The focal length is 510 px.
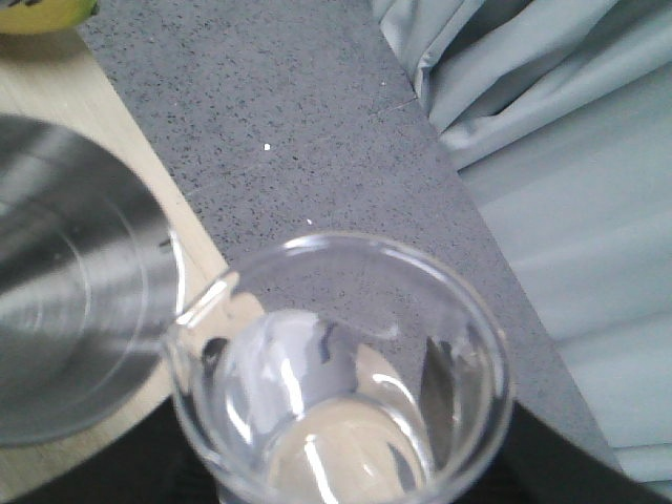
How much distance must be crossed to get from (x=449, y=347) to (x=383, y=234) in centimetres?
32.4

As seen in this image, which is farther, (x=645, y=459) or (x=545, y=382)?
(x=645, y=459)

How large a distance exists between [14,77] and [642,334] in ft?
1.831

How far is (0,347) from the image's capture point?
0.108m

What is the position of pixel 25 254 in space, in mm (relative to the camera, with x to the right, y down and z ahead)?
(-61, 3, 101)

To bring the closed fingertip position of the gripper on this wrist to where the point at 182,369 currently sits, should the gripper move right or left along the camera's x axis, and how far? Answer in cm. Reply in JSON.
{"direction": "left", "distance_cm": 2.8}

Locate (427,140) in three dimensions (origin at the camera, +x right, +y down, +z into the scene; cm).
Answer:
(8.7, -9.9, 50.8)

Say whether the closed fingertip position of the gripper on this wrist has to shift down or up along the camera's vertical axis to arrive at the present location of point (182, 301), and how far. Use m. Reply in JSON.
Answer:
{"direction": "up", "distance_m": 0.021}

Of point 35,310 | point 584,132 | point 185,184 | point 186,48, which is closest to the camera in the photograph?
point 35,310

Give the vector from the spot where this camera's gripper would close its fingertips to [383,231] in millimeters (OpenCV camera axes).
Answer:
(34, -39, 291)

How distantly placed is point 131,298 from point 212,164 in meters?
0.228

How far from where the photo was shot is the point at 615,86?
0.423 metres

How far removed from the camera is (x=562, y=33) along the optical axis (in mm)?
415

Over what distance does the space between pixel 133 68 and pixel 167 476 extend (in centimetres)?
27.8

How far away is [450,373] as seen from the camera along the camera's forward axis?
0.099 m

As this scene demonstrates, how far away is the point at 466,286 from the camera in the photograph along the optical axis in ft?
1.484

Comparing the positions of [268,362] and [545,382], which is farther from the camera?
[545,382]

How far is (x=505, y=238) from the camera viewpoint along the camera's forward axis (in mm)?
550

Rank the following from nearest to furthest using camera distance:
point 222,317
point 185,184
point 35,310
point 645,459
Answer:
point 222,317
point 35,310
point 185,184
point 645,459

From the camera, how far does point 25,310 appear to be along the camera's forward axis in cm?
10.7

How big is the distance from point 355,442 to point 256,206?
9.91 inches

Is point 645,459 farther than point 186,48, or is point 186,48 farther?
point 645,459

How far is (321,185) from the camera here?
1.229 ft

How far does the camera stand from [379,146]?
44.5cm

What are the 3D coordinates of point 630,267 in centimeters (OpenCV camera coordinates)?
(26.7, 2.4, 47.6)

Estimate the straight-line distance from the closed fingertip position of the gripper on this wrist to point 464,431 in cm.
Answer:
3.5

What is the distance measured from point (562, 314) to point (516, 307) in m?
0.055
